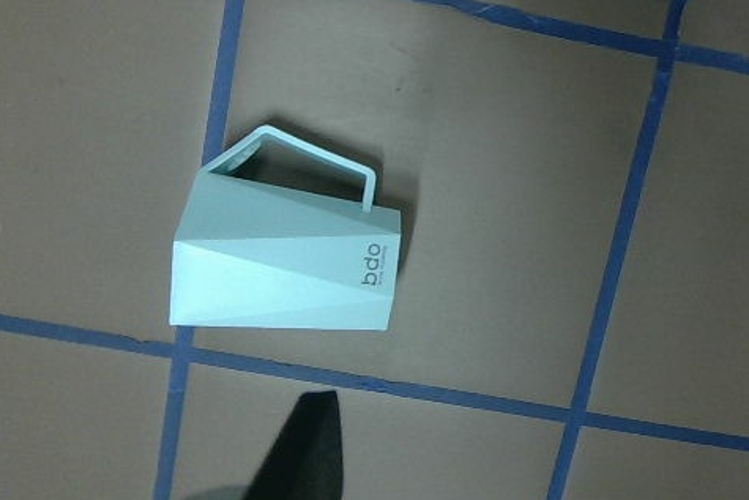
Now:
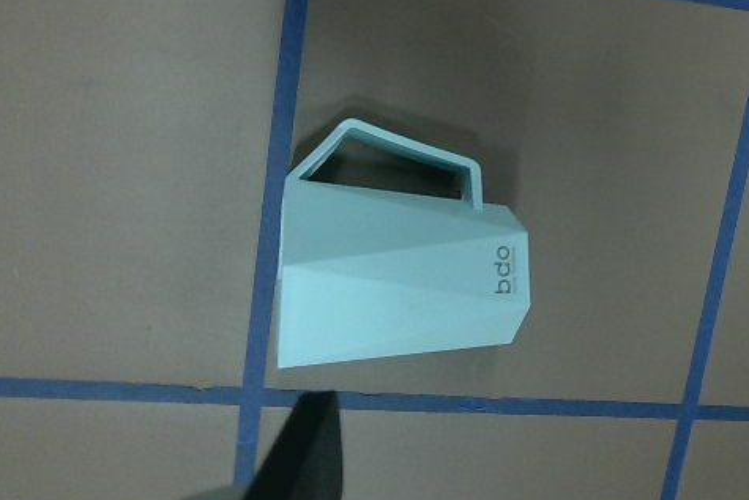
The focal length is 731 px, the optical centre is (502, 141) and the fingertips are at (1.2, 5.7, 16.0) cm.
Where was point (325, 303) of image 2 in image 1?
[209, 276]
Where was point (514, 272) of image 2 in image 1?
[382, 267]
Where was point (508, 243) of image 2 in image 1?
[380, 242]
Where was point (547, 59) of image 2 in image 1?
[449, 86]
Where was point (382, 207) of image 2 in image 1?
[275, 202]
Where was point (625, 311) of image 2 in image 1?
[516, 317]
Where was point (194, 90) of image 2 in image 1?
[143, 93]
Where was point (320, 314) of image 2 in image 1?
[206, 285]
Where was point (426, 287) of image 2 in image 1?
[299, 272]
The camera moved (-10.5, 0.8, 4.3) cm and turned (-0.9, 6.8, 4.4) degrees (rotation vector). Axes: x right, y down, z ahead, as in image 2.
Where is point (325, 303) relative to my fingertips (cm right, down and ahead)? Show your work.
In image 1: (209, 276)
Lens distortion: small
With the camera's turn undone = (209, 276) rotated by (0.9, -6.8, -4.4) degrees = (116, 298)
Disparity in x = 116 - 325 = -209 px
Pixels from centre = 116 - 502 = -386 px
Depth = (focal length × move right - pixels from centre × move ahead) / disparity = (731 × (-10.5) - (-386) × 4.3) / (-209) = (-7675.5 - (-1659.8)) / (-209) = -6015.7 / (-209) = 28.8 cm
Right of the camera = (x - centre x) × depth / focal length = (325 - 502) × 28.8 / 731 = -7.0 cm
Down from the camera = (y - centre y) × depth / focal length = (303 - 141) × 28.8 / 731 = 6.4 cm
From the fingertips = (right, down, depth) - fingertips = (-7.0, 6.4, 28.8) - (1.2, 5.7, 16.0) = (-8.2, 0.7, 12.8) cm
Between the fingers? no
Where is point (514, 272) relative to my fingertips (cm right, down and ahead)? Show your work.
In image 1: (382, 267)
Lens distortion: small
With the camera's turn undone = (382, 267) rotated by (0.9, -6.8, -4.4) degrees = (301, 271)
Disparity in x = 301 - 514 = -213 px
Pixels from centre = 301 - 502 = -201 px
Depth = (focal length × move right - pixels from centre × move ahead) / disparity = (731 × (-10.5) - (-201) × 4.3) / (-213) = (-7675.5 - (-864.3)) / (-213) = -6811.2 / (-213) = 32.0 cm
Right of the camera = (x - centre x) × depth / focal length = (514 - 502) × 32.0 / 731 = 0.5 cm
Down from the camera = (y - centre y) × depth / focal length = (272 - 141) × 32.0 / 731 = 5.7 cm
From the fingertips = (right, down, depth) - fingertips = (0.5, 5.7, 32.0) - (1.2, 5.7, 16.0) = (-0.7, 0.0, 16.0) cm
Between the fingers? no
